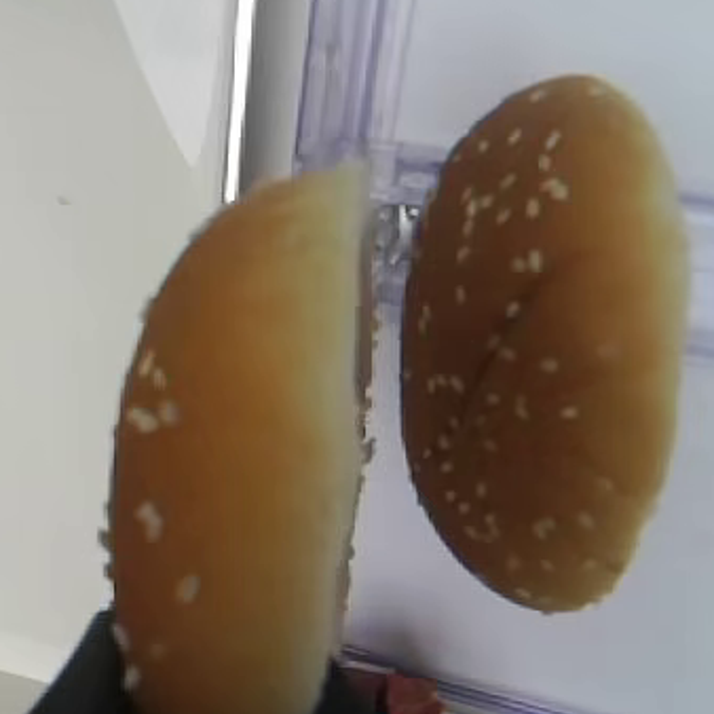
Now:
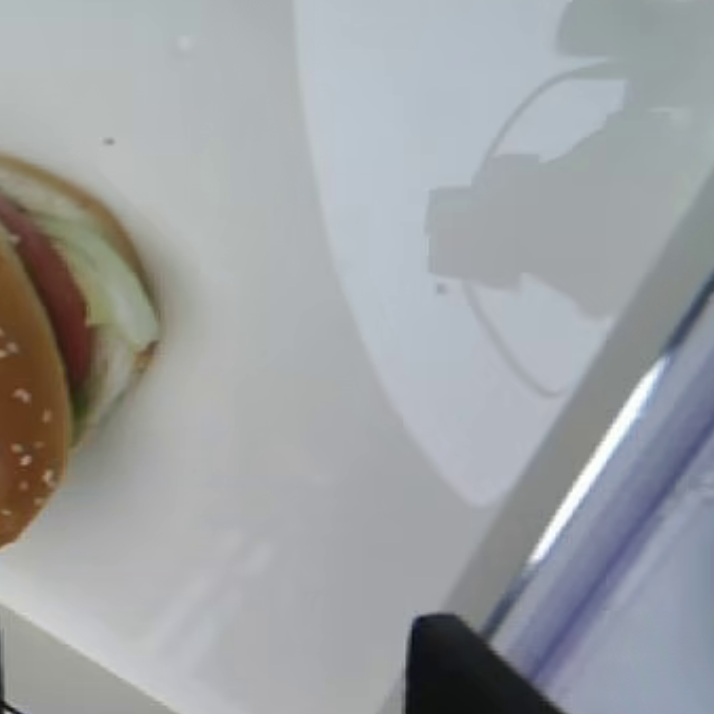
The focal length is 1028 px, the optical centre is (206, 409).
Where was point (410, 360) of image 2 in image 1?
[66, 276]
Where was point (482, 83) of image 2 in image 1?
out of view
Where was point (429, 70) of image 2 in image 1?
out of view
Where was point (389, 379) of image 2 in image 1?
[56, 300]
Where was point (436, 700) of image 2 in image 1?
on the gripper
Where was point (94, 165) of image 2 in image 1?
out of view
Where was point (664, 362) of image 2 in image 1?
hidden
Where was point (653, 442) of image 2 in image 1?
hidden
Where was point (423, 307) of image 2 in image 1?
[56, 222]
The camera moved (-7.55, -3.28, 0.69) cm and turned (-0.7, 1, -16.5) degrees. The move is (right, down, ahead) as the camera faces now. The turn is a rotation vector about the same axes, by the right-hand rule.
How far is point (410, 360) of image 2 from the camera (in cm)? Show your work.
Same point in image 1: (66, 276)
Lens distortion: small
Without the rotation = (66, 276) rotated by (0.7, -1, 16.5) degrees = (93, 226)
Disparity in x = 93 - 410 = -317 px
Pixels from centre = 93 - 206 = -113 px
Depth = (focal length · move right - pixels from centre · move ahead) / disparity = (1028 · (-7.55) - (-113) · 0.69) / (-317) = (-7761.4 - (-77.97)) / (-317) = -7683.43 / (-317) = 24.2 cm
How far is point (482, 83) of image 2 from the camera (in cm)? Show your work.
Same point in image 1: out of view, so can't triangulate
Depth by eye ≈ 21.8 cm
